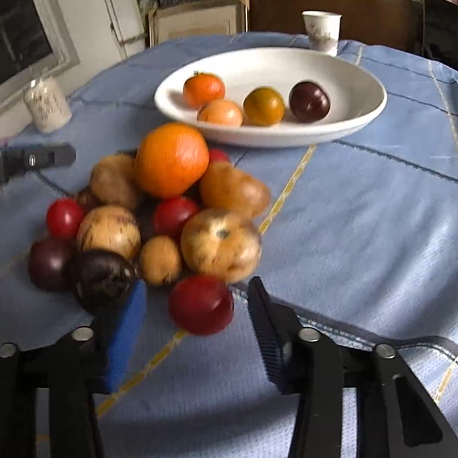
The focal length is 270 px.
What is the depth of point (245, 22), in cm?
107.8
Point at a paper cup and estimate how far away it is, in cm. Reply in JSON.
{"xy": [322, 25], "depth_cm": 34.9}
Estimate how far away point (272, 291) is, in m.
0.143
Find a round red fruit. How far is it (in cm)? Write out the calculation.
Position in the image: (201, 303)
Edge pixels: (168, 305), (233, 305)
Span in the image = 233 − 168 = 65 px
Real span ≈ 3.2 cm
Distance from the camera = focal length × real span ÷ span in the image = 270 × 3.2 ÷ 65 = 13.3 cm
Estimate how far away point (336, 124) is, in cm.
17.3
